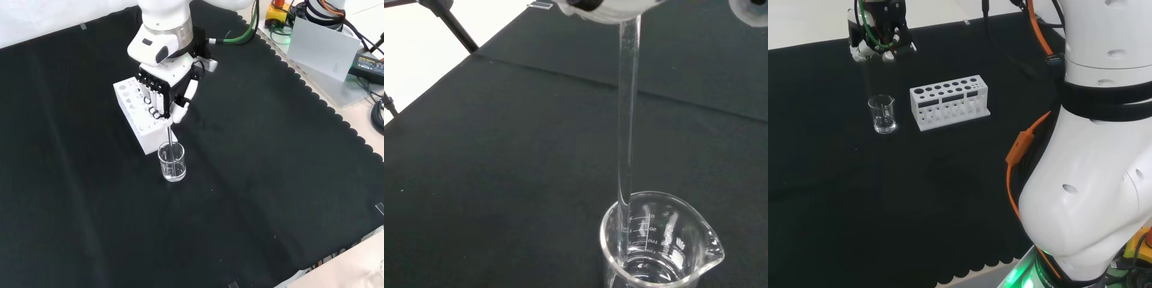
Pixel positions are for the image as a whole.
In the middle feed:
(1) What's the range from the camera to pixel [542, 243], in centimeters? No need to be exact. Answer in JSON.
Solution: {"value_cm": 34}
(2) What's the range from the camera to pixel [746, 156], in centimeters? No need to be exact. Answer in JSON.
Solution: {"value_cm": 39}
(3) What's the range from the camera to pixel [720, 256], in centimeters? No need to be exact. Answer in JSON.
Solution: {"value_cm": 22}
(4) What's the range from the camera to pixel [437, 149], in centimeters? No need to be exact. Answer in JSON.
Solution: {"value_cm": 43}
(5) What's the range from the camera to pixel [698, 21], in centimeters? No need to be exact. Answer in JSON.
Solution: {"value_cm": 60}
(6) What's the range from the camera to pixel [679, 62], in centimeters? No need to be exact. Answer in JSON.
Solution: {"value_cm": 53}
